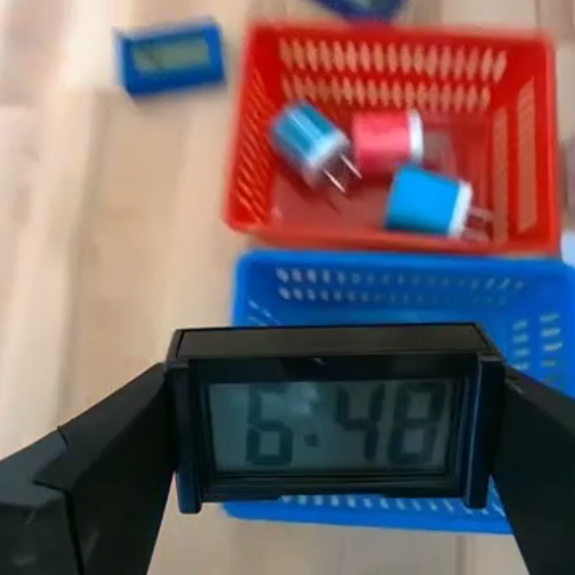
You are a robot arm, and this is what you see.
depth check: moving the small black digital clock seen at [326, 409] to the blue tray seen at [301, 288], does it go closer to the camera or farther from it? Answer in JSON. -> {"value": "farther"}
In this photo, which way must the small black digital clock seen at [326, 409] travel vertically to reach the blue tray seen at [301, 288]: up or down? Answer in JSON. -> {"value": "up"}
